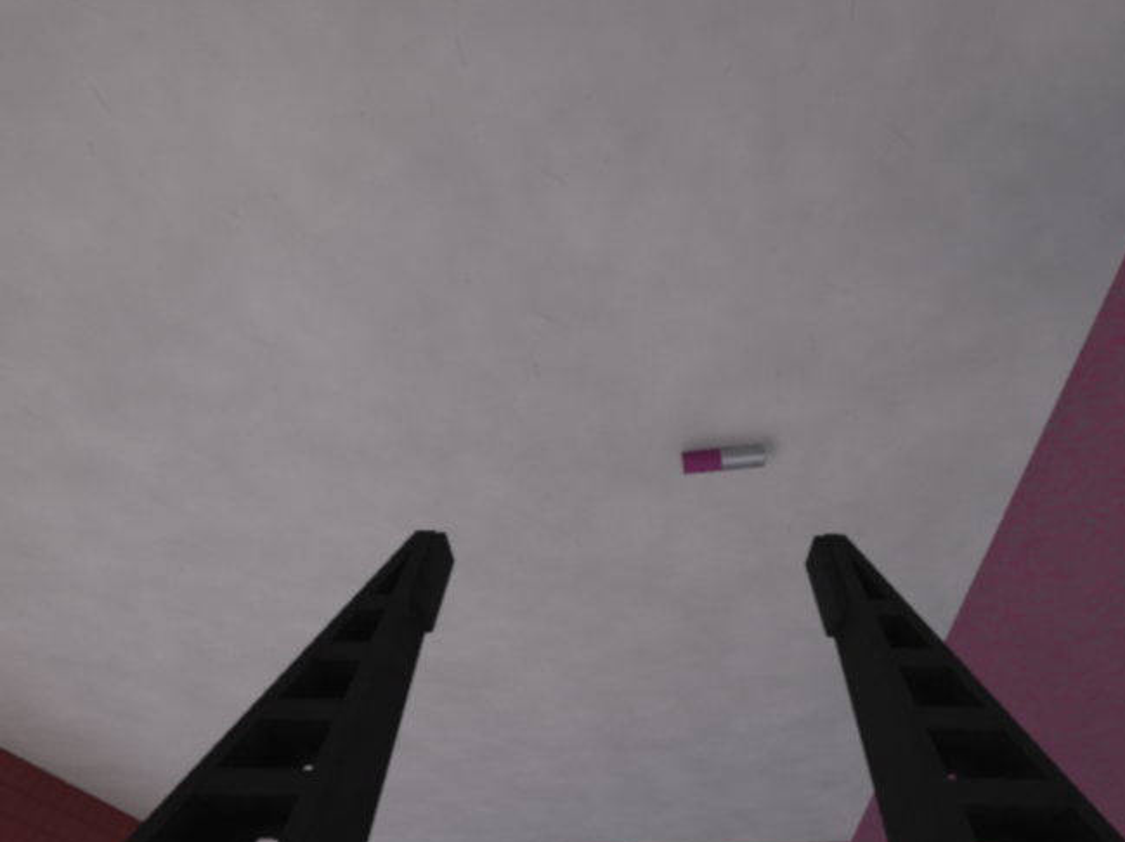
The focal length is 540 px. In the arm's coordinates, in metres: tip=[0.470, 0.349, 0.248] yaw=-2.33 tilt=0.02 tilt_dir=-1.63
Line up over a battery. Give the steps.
Battery: pixel (723, 459)
Going straight down, the gripper lands at: (624, 220)
Offset right in the picture ≈ 0.059 m
Offset up in the picture ≈ -0.144 m
Picture right, in the arm's axes = (cos(yaw), sin(yaw)) = (cos(-2.33), sin(-2.33)) = (-0.688, -0.725)
Picture up, in the arm's axes = (-sin(yaw), cos(yaw)) = (0.725, -0.688)
Move = offset right × picture right + offset up × picture up = 0.059 × (-0.688, -0.725) + (-0.144) × (0.725, -0.688) = (-0.145, 0.056) m
New position = tip + move = (0.470, 0.349) + (-0.145, 0.056) = (0.325, 0.405) m
Distance to move = √((-0.145)² + 0.056²) = 0.155 m
Lined up to begin with (within 0.02 m)? 0.155 ≥ 0.02, so no
